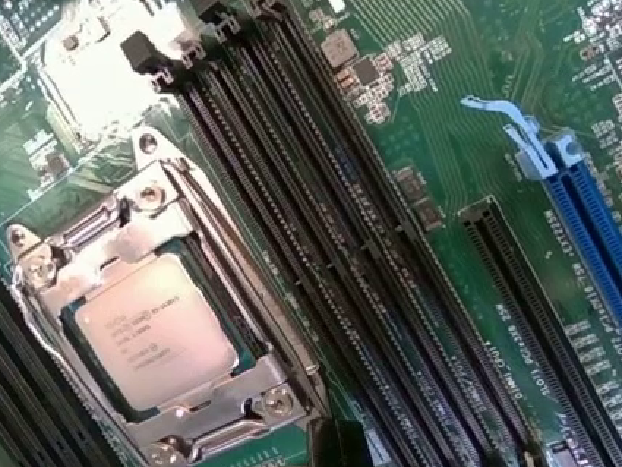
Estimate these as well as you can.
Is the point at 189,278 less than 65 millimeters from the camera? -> No.
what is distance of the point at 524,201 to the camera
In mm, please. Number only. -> 143
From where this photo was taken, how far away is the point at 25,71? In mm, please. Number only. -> 166
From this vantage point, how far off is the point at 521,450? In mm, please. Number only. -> 150
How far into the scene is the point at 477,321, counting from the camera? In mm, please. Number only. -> 151
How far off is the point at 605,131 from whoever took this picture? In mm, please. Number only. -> 136
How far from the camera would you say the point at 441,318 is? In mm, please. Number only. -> 149
